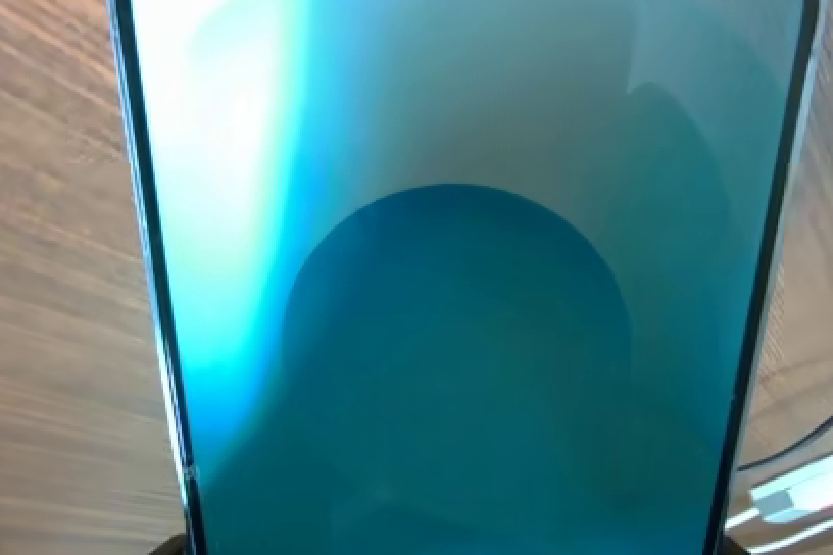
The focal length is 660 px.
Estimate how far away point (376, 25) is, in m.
0.065
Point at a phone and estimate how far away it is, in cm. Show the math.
Location: (464, 152)
Endpoints: (160, 334), (758, 334)
Size in pixels = 758 − 160 = 598 px
Real size ≈ 6.9 cm
Depth = focal length × real size / size in pixels = 660 × 6.9 / 598 = 7.6 cm
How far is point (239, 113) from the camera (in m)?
0.067
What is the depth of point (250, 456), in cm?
8.0
